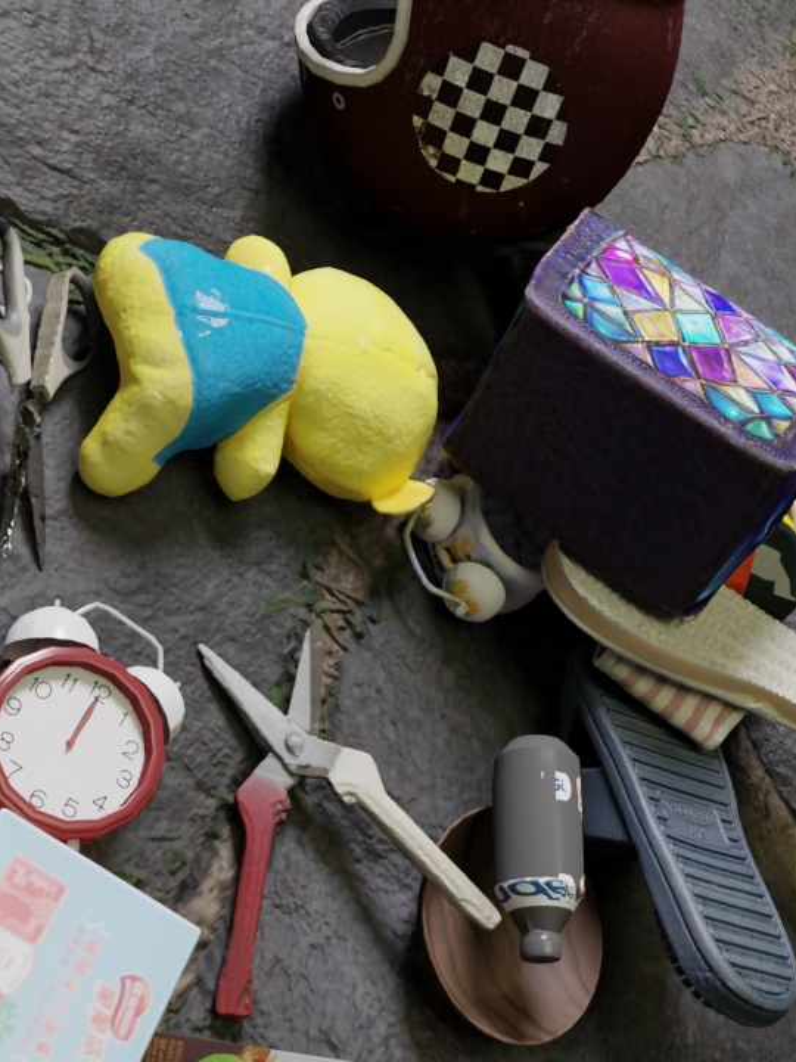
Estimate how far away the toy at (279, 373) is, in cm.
71.7
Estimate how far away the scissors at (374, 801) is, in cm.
65.0
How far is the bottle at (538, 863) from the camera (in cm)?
68.3
